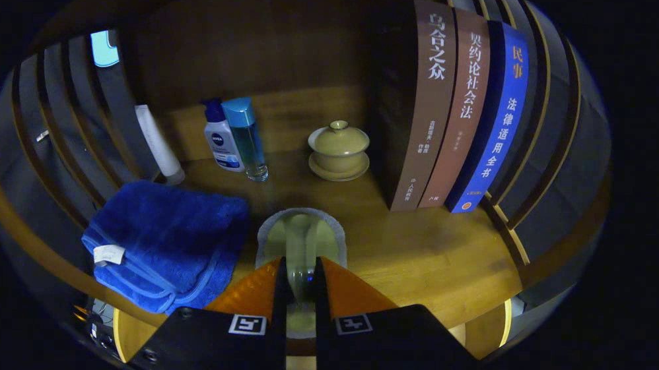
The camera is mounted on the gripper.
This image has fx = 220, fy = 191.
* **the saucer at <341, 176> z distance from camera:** 29.3 centimetres
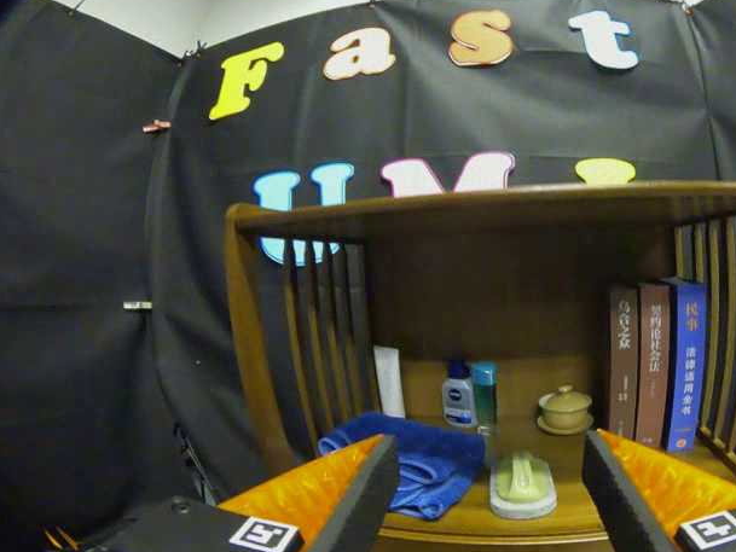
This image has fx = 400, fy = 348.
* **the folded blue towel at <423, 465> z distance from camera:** 39.9 centimetres
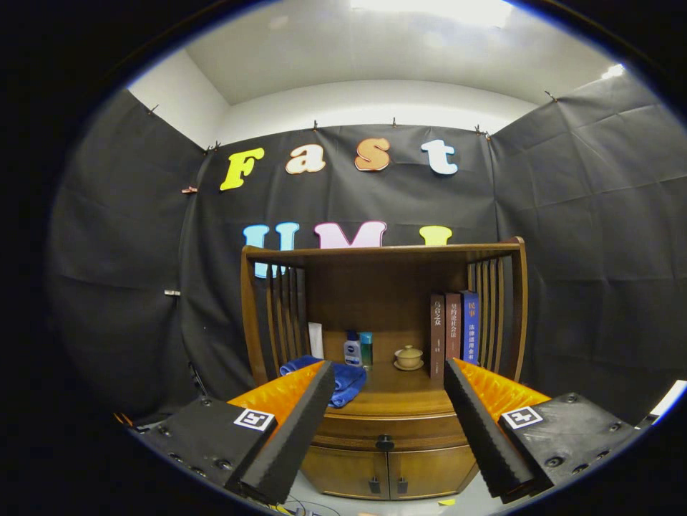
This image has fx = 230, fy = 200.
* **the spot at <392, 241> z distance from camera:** 114.5 centimetres
